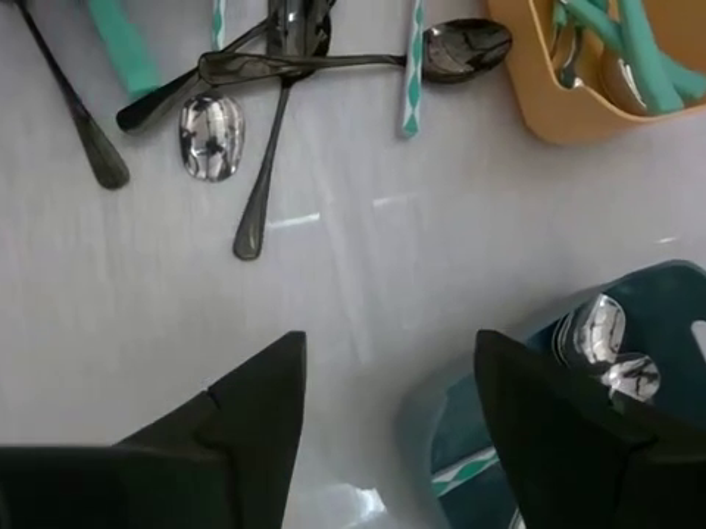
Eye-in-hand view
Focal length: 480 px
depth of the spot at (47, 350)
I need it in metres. ~0.247 metres.
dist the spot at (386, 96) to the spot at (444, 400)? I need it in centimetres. ~19.7 centimetres.
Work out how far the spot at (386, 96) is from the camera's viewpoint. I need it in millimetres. ~317 millimetres.
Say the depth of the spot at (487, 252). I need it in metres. ~0.326 metres.
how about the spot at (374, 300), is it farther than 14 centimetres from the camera Yep.
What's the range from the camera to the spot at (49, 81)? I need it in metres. ~0.260 metres.
